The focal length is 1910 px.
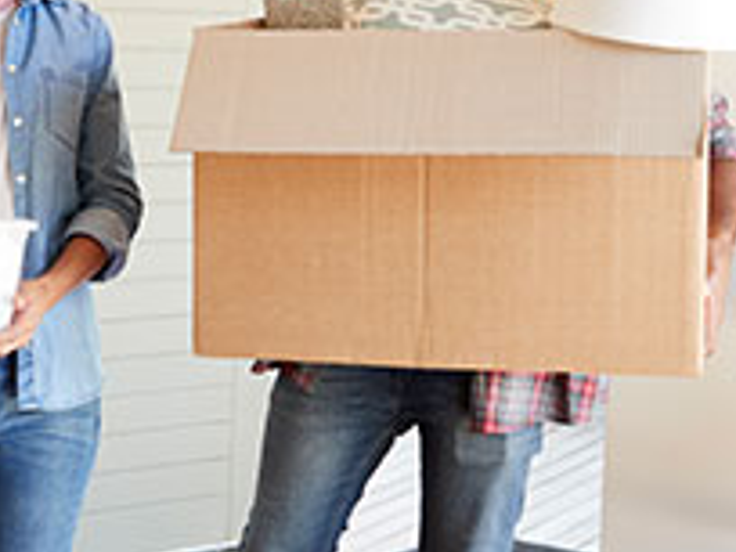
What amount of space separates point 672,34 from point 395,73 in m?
0.27

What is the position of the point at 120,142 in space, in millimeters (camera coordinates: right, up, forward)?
(-281, 152, 2158)

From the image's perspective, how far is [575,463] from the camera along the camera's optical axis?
18.1ft

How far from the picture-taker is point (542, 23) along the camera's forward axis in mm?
1963

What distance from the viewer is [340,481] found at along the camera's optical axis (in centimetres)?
233

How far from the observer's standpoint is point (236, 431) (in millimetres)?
4149

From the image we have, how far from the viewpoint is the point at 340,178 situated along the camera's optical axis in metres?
1.95

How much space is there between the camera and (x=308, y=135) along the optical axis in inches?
73.3

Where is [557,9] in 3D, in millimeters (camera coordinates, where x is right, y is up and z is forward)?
(183, 259, 1866)

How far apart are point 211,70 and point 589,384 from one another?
63 cm

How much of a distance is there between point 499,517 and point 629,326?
0.41 m

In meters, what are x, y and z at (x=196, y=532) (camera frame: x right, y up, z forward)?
(-0.37, -0.55, 4.09)

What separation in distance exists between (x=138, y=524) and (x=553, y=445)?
2100 millimetres

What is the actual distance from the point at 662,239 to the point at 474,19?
0.29 meters

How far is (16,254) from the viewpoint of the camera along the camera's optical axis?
186cm

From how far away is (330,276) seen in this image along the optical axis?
1958 mm

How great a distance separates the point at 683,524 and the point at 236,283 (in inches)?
69.4

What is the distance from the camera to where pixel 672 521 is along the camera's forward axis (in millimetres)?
3535
